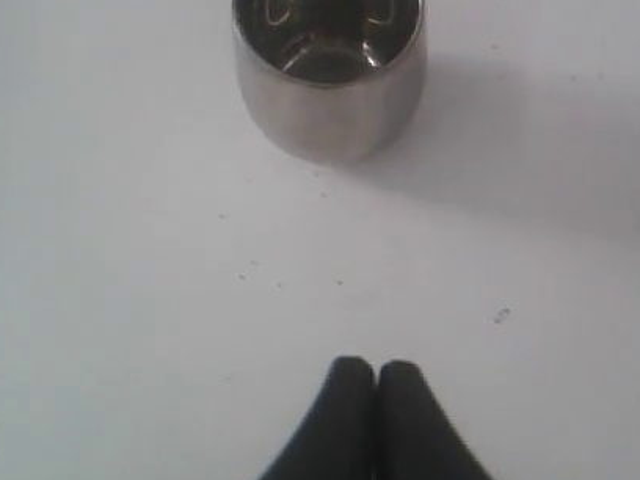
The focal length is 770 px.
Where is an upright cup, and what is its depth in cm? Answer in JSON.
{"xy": [328, 40], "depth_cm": 34.5}
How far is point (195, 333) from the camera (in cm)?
31.3
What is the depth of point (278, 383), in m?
0.306
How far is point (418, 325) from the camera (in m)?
0.315
